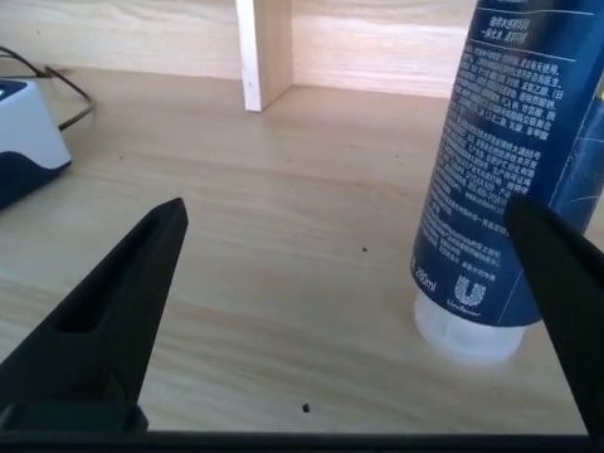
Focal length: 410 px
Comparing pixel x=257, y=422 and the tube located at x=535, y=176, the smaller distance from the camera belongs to the tube located at x=535, y=176.
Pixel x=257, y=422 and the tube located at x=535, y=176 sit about 5.2 inches from each other.
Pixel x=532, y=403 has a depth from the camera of 6.4 inches.
